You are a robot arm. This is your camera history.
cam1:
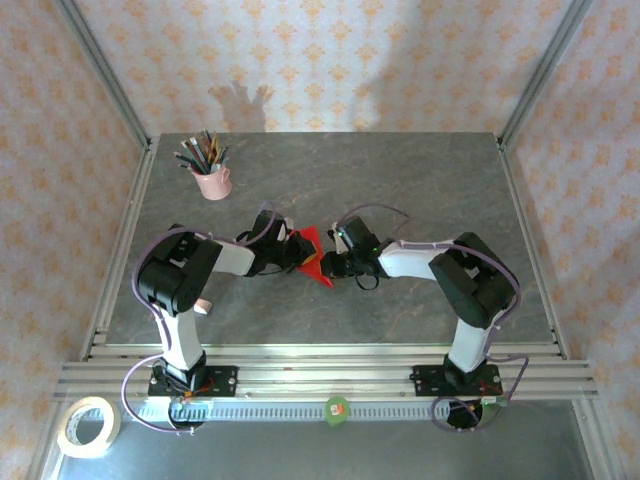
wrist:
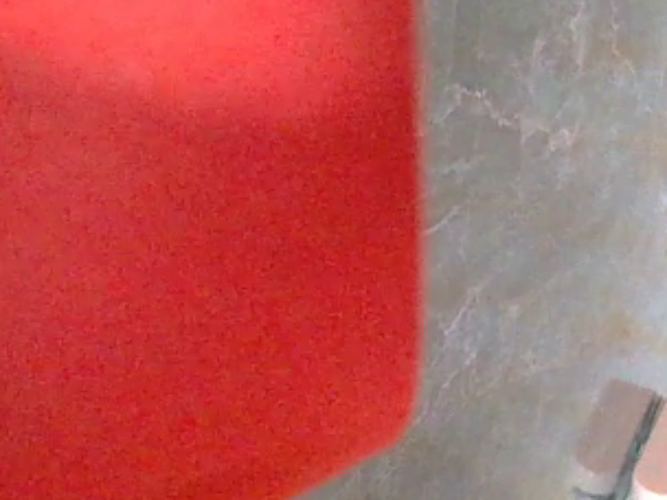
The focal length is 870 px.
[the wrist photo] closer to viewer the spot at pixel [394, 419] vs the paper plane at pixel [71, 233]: the paper plane at pixel [71, 233]
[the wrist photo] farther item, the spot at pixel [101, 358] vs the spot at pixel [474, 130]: the spot at pixel [474, 130]
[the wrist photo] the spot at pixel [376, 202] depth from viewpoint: 10.6cm
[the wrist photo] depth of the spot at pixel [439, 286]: 14.0cm
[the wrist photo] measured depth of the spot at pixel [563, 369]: 23.0cm
